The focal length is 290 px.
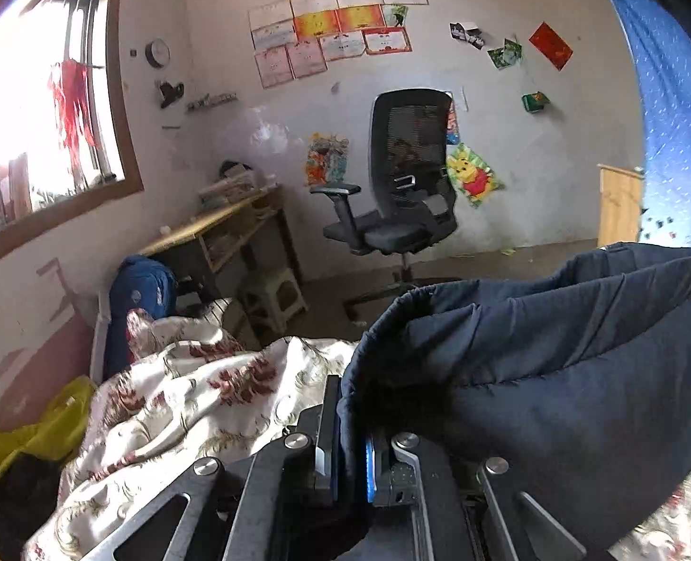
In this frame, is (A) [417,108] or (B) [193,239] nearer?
(B) [193,239]

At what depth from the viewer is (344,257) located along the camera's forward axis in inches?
78.53

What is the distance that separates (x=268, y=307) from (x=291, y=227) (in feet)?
2.096

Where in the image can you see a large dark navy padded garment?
(568, 373)

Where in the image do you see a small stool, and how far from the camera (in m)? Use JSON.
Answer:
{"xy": [272, 297], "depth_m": 1.506}

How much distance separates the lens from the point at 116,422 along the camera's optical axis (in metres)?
0.389

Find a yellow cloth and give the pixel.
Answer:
[26,444]

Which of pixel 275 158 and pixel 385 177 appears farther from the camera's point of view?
pixel 275 158

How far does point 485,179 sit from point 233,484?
2060mm

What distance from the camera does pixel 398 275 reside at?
158.5 centimetres

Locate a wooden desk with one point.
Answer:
[222,226]

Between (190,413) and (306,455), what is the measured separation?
0.417m

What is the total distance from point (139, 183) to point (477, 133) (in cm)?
191.7

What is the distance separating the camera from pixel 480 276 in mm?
1626

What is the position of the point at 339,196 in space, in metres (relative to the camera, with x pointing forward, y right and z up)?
(1.010, -0.021, 0.300)

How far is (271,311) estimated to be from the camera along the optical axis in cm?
151.7

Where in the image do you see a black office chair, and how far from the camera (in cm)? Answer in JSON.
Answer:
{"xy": [402, 207], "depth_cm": 97.3}

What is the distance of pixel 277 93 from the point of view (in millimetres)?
1544

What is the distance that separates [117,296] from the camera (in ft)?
2.251

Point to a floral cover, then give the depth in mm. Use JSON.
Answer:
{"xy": [178, 405], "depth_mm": 390}

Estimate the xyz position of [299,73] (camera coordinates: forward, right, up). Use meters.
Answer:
(1.489, -0.291, 1.322)

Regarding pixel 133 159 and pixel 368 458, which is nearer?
pixel 368 458

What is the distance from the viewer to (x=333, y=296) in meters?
1.793
